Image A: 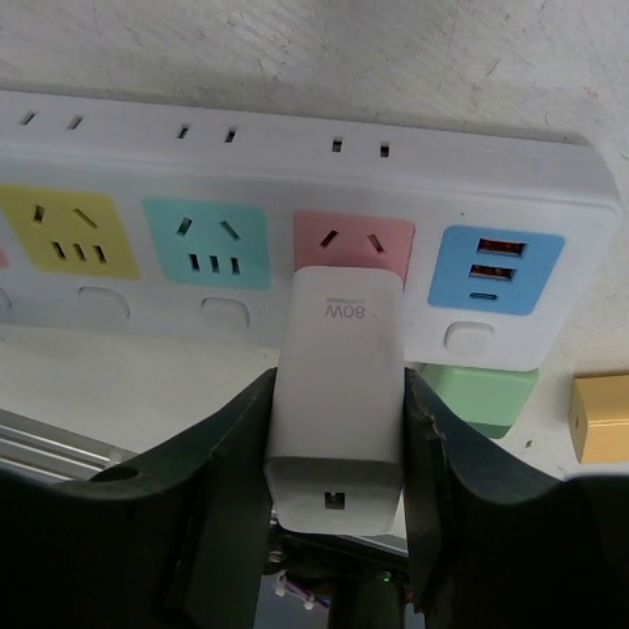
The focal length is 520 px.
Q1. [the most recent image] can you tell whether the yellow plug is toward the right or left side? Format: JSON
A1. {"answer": "right"}

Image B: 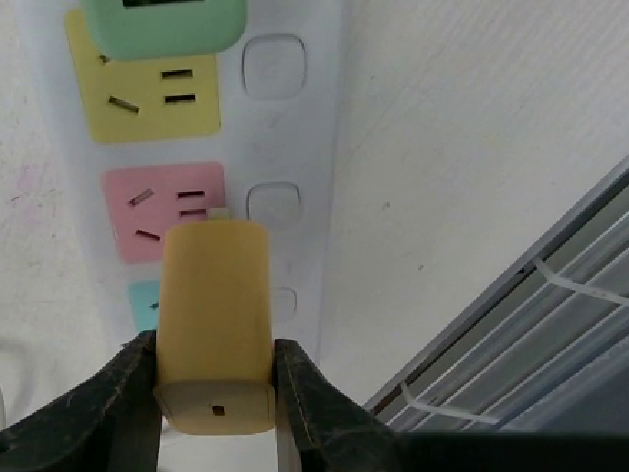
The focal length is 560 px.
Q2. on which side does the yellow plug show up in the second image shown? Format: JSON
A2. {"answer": "left"}

